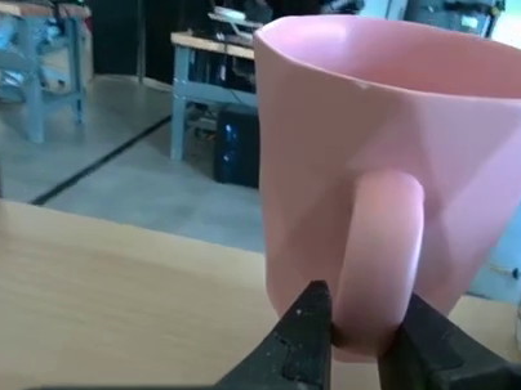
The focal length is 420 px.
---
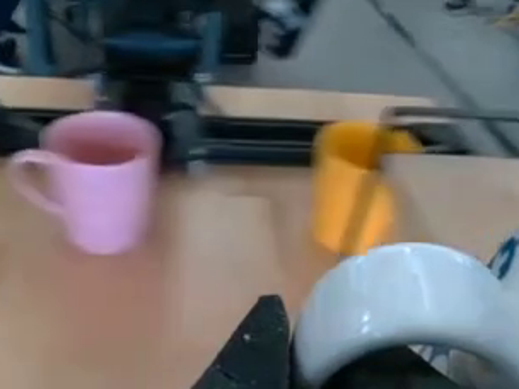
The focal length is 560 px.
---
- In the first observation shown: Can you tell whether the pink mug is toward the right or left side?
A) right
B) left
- A
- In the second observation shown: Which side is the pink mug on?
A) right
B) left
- B
